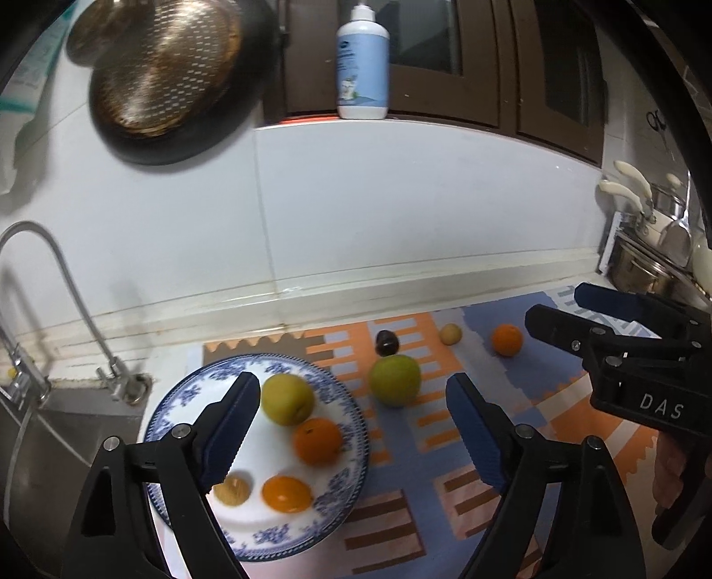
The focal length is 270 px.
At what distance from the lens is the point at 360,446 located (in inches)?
7.92

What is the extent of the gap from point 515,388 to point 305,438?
22.2cm

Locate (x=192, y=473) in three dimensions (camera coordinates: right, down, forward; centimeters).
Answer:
(-4.3, 4.5, 5.3)

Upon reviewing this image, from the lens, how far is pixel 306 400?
216mm

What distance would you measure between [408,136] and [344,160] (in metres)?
0.08

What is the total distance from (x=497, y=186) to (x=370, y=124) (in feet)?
0.66

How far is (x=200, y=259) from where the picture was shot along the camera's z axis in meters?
0.29

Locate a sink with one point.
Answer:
[53, 437]

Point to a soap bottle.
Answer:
[363, 62]

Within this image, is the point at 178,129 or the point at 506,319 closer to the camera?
the point at 178,129

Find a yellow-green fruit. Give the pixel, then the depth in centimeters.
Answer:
(287,397), 20.8 centimeters

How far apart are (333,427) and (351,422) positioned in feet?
0.09

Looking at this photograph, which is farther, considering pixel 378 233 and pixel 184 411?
pixel 378 233

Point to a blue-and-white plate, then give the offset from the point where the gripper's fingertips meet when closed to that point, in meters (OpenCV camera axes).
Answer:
(187, 392), offset (-0.176, 0.061, 0.111)

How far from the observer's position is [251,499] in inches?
6.48

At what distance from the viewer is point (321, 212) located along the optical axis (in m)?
0.30

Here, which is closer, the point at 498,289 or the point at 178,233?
the point at 178,233

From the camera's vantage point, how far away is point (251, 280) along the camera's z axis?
12.66 inches

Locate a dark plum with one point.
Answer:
(386, 341)

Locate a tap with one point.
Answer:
(68,279)

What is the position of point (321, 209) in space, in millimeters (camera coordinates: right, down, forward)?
(-36, -105, 294)

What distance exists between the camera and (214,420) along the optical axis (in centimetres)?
7.5

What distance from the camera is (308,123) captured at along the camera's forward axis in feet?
0.78
